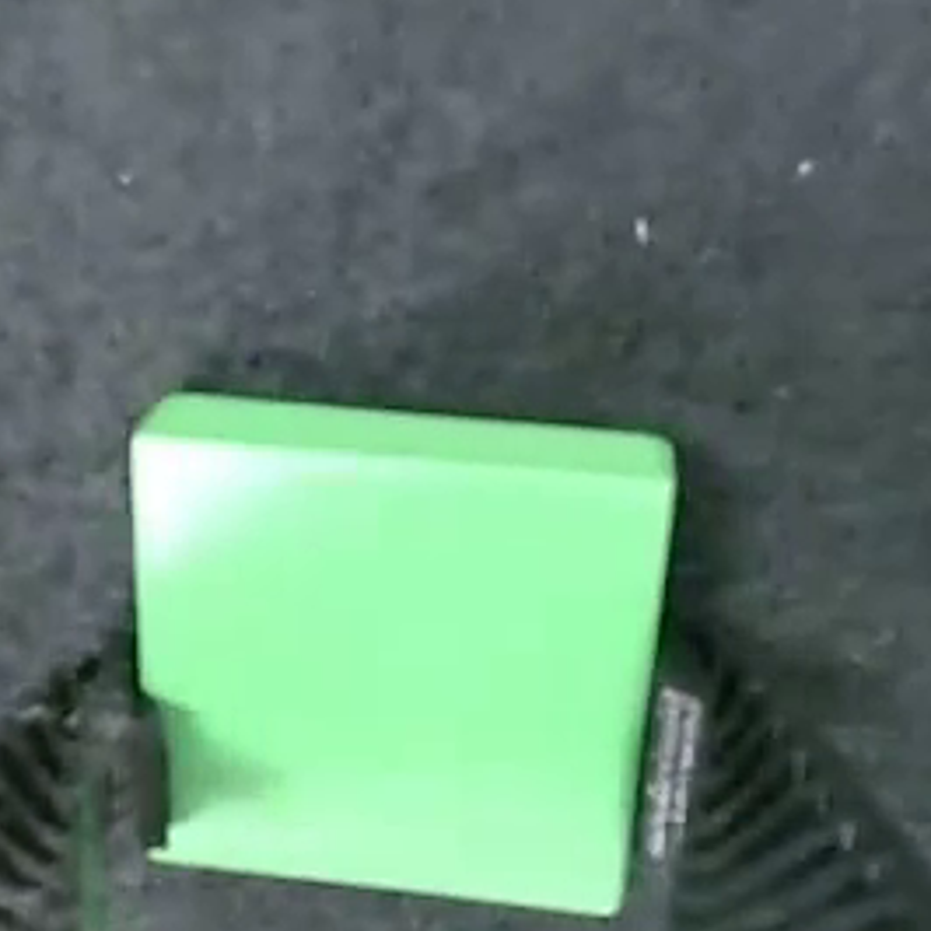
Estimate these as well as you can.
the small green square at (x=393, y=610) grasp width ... 0.04 meters
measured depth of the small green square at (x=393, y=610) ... 0.11 meters
